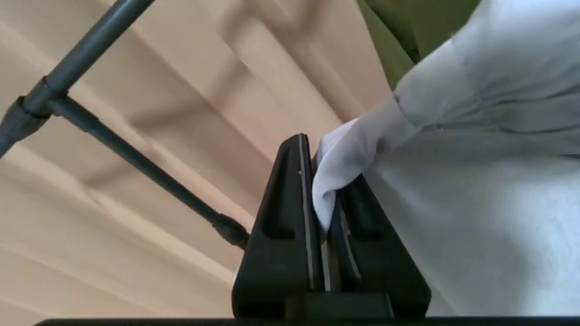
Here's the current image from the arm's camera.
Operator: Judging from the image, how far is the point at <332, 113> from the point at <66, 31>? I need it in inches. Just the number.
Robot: 16.3
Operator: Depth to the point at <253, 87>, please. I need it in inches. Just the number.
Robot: 22.0
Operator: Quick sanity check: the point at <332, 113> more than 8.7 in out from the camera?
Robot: yes
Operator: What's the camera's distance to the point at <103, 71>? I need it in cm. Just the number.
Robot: 46.3
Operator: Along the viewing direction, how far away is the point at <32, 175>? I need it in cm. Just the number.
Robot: 57.4
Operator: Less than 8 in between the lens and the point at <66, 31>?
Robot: no
